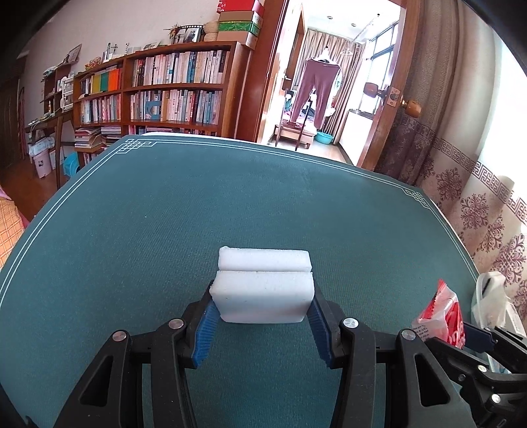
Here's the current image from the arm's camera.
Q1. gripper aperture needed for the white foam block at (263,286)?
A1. 5.1 centimetres.

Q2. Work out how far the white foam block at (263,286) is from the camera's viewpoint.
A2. 9.6 centimetres.

